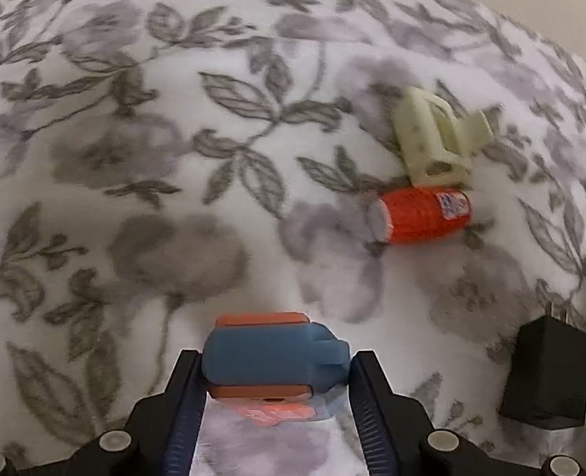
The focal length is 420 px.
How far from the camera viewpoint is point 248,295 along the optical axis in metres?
0.191

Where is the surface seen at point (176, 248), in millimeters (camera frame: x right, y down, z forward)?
(-55, 5, 195)

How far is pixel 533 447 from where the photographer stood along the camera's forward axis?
0.582ft

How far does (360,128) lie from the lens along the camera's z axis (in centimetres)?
23.9

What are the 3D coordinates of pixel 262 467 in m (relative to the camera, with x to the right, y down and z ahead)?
(-0.012, 0.097, 0.160)

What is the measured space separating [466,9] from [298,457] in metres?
0.368

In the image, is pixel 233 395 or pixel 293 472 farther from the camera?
pixel 293 472

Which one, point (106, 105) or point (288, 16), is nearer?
point (106, 105)

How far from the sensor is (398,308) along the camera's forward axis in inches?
7.81

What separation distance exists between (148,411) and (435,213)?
0.537 ft

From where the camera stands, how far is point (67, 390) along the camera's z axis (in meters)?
0.160

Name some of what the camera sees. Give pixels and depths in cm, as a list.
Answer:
- adapter [547, 380]: 16.5 cm
- floral blanket [70, 126]: 21.5 cm

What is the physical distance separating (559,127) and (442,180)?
0.146 m

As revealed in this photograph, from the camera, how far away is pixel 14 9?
0.256 metres

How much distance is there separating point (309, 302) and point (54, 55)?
23.5 cm

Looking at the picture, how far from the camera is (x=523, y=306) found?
209 mm

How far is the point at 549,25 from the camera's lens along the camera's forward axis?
12.96 inches

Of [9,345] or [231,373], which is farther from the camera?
[9,345]
